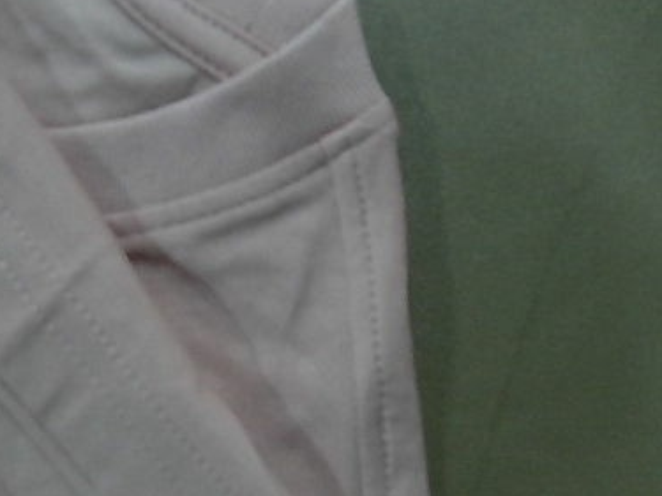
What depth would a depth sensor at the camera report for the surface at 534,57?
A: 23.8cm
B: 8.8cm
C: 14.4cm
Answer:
C
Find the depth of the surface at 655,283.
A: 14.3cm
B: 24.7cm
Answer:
A
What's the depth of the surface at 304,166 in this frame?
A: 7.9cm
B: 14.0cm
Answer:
B
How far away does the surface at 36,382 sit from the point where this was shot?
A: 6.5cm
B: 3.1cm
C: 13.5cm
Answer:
C
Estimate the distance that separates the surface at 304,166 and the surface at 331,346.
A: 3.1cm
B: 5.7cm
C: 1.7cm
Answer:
A
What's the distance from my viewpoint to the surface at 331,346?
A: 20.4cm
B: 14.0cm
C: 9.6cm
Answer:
B
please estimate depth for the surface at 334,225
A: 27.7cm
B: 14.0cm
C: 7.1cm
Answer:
B
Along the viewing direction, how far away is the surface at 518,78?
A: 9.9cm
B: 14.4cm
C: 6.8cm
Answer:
B
